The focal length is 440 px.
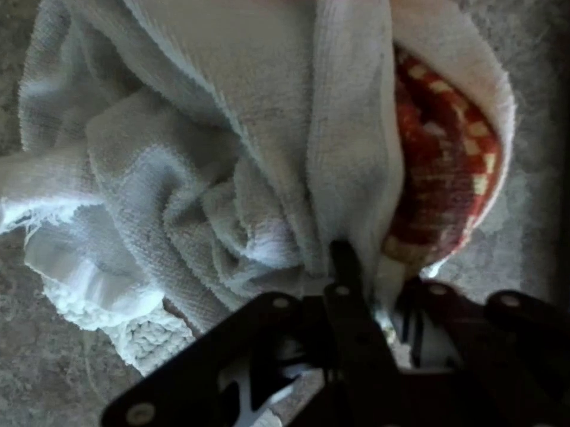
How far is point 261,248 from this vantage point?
0.500 feet

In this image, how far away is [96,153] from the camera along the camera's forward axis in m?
0.174

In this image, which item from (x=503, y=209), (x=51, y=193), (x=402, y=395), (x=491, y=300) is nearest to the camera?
(x=402, y=395)

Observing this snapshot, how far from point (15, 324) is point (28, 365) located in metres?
0.031

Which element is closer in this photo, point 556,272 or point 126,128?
point 126,128

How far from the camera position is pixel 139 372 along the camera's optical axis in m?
0.281

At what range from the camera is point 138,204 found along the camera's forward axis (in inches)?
6.92

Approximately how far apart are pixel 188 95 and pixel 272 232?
0.228 feet

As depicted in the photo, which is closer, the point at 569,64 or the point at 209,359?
the point at 209,359

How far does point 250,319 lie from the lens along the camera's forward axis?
0.112 metres

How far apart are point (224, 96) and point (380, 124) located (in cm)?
5.1

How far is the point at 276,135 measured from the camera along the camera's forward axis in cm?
14.3

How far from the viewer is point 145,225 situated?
178 millimetres

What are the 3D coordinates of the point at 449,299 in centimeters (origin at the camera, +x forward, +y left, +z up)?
(12.2, -4.6, -2.4)

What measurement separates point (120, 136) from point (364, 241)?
0.348ft

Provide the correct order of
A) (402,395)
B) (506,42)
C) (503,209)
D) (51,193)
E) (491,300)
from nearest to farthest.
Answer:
(402,395), (491,300), (51,193), (506,42), (503,209)

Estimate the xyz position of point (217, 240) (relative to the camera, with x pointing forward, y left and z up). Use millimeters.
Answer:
(174, 27, -11)

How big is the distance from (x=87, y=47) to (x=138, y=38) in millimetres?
26

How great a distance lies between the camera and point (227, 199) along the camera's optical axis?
0.170 meters

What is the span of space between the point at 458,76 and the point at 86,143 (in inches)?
5.74

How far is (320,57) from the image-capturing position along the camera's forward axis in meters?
0.134

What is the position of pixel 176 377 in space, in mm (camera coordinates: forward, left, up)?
(92, 23, -35)

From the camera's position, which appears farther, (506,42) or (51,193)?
(506,42)
